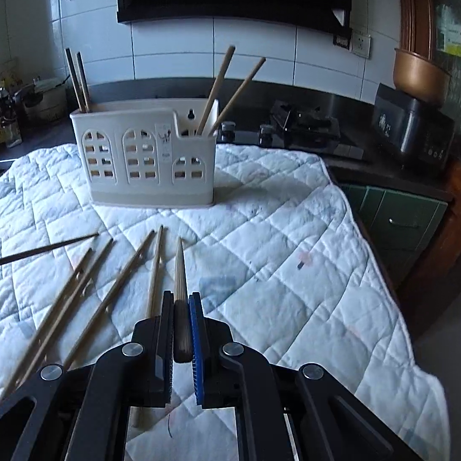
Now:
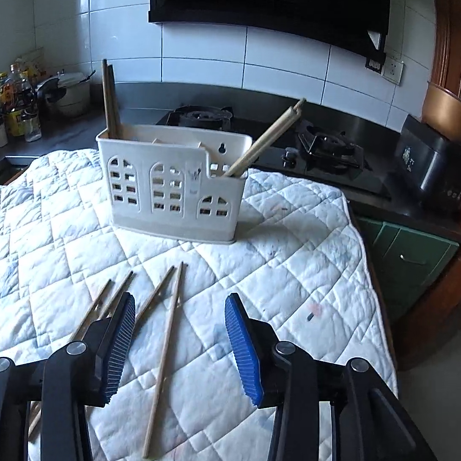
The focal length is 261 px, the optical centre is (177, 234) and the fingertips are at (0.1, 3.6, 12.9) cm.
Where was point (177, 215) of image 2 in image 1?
[153, 182]
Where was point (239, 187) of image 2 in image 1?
[210, 144]
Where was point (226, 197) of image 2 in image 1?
[199, 156]
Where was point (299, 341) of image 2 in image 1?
[291, 290]
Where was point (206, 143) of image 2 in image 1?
[175, 111]
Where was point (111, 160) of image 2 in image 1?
[85, 134]
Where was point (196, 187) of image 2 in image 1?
[168, 150]
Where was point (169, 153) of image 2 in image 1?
[138, 118]
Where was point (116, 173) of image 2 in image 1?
[90, 147]
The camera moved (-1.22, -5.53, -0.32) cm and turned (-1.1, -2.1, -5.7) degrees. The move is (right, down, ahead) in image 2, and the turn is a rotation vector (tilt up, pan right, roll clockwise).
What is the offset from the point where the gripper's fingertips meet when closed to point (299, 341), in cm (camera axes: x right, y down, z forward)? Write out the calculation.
Match in image 1: (291, 290)
Lens distortion: too large to triangulate
Depth ≈ 25.4 cm
Right of the camera ≈ 13.8 cm
Down from the camera ≈ 12.1 cm
Offset = (right, down, depth) - fingertips = (13.8, 12.1, 25.4) - (0.1, 3.6, 12.9) = (13.7, 8.5, 12.5) cm
Would closing now pinch that exact spot? no
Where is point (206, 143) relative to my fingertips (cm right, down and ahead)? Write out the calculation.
Match in image 1: (175, 111)
Lens distortion: too large to triangulate
Depth ≈ 33.8 cm
Right of the camera ≈ 3.9 cm
Down from the camera ≈ -12.4 cm
Offset = (right, down, depth) - fingertips = (3.9, -12.4, 33.8) - (0.1, 3.6, 12.9) = (3.8, -16.0, 20.9) cm
Would closing now pinch that exact spot? no
